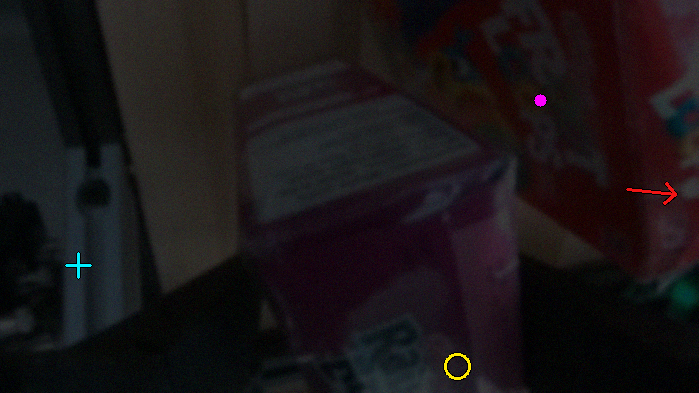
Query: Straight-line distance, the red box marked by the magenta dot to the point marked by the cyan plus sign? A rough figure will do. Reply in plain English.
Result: Straight-line distance, the red box marked by the magenta dot to the point marked by the cyan plus sign: 148 millimeters.
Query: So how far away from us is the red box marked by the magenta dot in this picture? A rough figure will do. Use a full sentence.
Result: The depth of the red box marked by the magenta dot is 91 millimeters.
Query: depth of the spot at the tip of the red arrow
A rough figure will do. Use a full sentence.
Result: Along the camera's viewing axis, the spot at the tip of the red arrow is 77 millimeters out.
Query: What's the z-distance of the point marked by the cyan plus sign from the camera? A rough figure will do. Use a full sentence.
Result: The distance from the camera to the point marked by the cyan plus sign is 139 millimeters.
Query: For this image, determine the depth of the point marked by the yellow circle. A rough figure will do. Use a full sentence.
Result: The camera's distance to the point marked by the yellow circle comes out to 78 millimeters.
